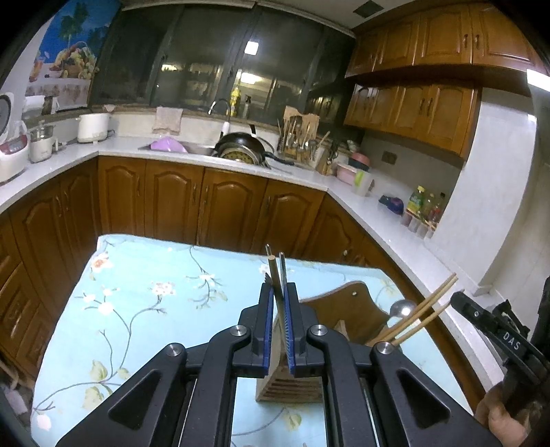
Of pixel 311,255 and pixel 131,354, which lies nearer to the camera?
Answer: pixel 131,354
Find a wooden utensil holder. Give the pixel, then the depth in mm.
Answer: 339,311, 224mm
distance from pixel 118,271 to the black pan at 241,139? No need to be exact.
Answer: 1108mm
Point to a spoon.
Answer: 400,306
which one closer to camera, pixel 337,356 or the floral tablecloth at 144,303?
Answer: pixel 337,356
